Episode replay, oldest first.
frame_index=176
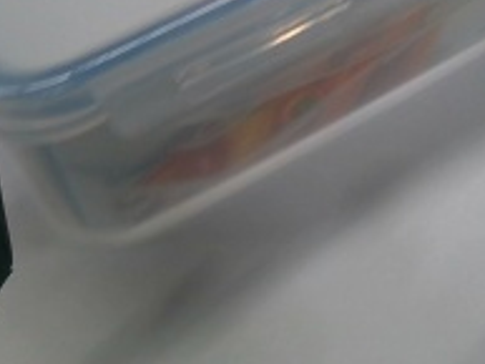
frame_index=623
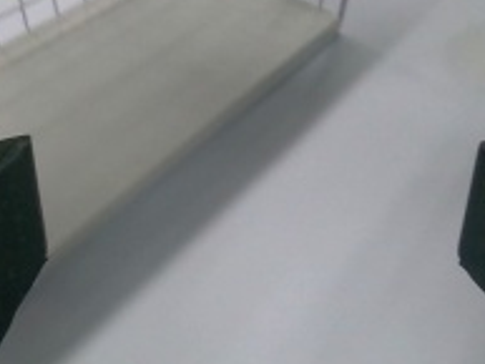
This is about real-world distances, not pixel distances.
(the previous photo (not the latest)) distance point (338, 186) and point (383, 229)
1.7 centimeters
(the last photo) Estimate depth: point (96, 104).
32.3 centimeters
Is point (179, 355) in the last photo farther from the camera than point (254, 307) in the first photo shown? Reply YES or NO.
YES
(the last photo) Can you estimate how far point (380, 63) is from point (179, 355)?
25.4 centimeters
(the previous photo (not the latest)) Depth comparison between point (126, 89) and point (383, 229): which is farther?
point (383, 229)
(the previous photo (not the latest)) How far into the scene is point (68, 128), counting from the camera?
9.1 centimeters
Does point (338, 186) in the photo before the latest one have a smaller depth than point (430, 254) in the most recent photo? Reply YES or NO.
YES
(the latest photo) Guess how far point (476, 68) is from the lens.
39.8 centimeters
